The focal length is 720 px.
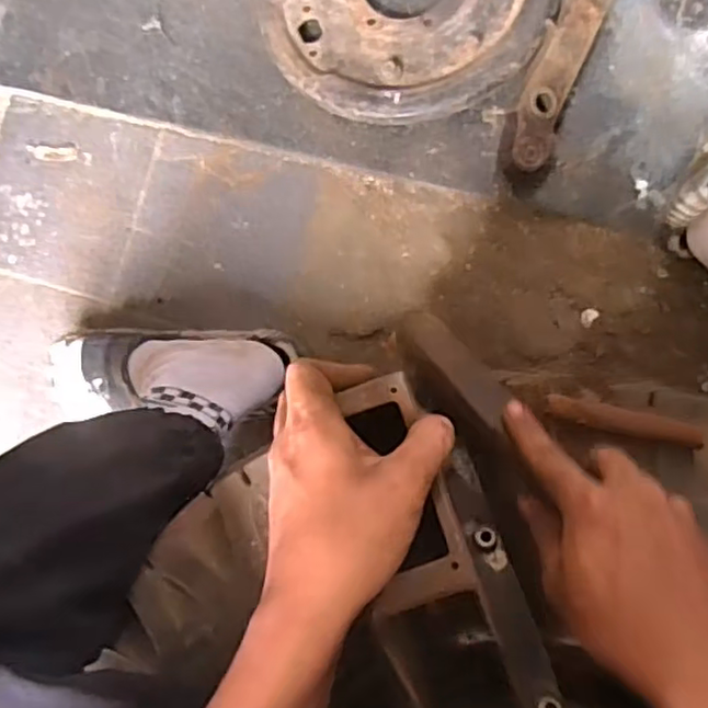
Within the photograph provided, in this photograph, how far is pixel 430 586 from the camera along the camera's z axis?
343mm

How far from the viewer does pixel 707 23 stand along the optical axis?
2.181ft

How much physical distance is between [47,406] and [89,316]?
0.11 m

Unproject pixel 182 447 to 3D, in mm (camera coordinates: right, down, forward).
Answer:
(-130, 72, 550)

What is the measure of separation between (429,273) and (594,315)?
16.2 centimetres

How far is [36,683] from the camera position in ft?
1.26

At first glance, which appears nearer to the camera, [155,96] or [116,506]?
[116,506]

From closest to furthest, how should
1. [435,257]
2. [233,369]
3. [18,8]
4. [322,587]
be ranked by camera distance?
[322,587] < [233,369] < [435,257] < [18,8]

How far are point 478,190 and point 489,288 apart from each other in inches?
3.78

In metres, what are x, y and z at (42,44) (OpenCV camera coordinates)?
(-0.336, -0.334, 0.790)

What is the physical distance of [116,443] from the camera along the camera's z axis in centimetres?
53.1

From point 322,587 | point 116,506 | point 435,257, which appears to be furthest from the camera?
point 435,257

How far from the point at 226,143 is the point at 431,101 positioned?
220 millimetres

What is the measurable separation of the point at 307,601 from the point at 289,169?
20.58 inches

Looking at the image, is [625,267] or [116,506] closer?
[116,506]

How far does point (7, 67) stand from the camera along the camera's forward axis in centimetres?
79.5

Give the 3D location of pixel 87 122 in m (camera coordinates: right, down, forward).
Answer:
(-0.285, -0.248, 0.781)

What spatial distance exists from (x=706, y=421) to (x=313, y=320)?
36.8cm

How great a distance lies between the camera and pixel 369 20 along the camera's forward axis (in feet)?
2.32

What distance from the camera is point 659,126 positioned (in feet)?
2.19

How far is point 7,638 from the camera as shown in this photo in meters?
0.41

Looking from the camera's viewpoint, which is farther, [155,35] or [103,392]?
[155,35]

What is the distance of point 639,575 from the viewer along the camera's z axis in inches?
13.44
